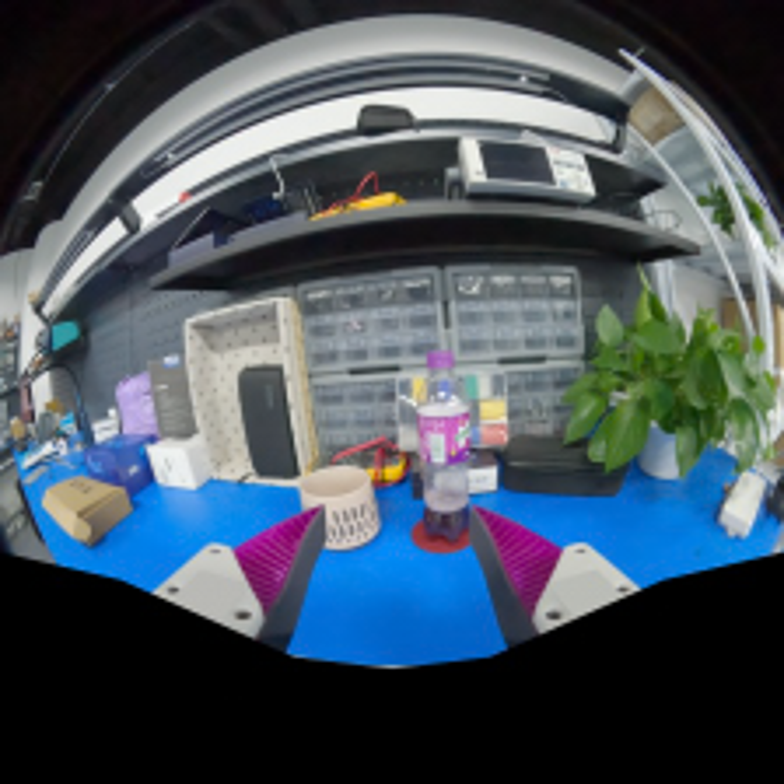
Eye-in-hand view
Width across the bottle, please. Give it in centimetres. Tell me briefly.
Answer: The bottle: about 5.0cm.
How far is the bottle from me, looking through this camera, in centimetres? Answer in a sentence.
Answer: I'd say 31.5cm.
